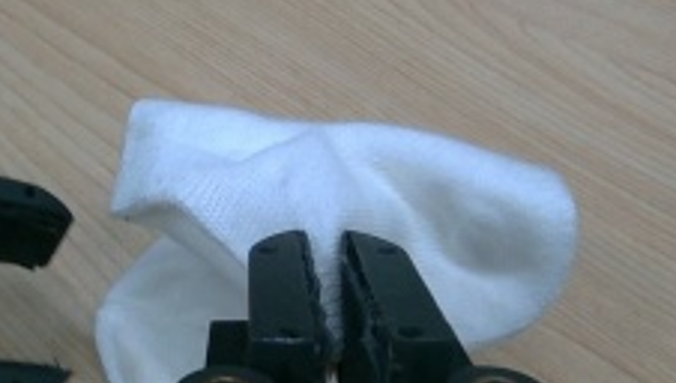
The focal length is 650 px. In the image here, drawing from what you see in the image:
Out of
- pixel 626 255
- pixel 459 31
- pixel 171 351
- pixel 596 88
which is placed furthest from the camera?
pixel 459 31

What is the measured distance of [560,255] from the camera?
128 millimetres

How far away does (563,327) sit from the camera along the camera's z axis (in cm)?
16.4

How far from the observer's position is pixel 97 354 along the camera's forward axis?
0.543 feet

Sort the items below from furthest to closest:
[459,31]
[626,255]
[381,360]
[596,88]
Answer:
[459,31]
[596,88]
[626,255]
[381,360]

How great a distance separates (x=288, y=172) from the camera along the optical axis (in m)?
0.119

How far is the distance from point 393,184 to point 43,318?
4.44 inches

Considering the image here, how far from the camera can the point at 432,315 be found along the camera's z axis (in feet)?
0.265

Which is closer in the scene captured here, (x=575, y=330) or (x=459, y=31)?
(x=575, y=330)

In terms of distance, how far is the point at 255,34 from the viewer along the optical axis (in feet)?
0.829

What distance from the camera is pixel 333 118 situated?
0.219m

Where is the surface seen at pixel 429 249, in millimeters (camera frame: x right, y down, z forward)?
(17, 11, 125)

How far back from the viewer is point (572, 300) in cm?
16.9

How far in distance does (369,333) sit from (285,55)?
0.574 ft

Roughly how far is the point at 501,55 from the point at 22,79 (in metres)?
0.179

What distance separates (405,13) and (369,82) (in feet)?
0.131

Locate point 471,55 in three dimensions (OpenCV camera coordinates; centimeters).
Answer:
(4.5, -4.6, 23.4)

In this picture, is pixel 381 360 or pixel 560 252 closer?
pixel 381 360

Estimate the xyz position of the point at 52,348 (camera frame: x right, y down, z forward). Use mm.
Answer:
(-78, 43, 168)

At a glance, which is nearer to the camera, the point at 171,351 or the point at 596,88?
the point at 171,351

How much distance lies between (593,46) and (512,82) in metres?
0.032

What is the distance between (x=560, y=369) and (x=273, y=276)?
0.314ft

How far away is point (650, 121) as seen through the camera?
208mm
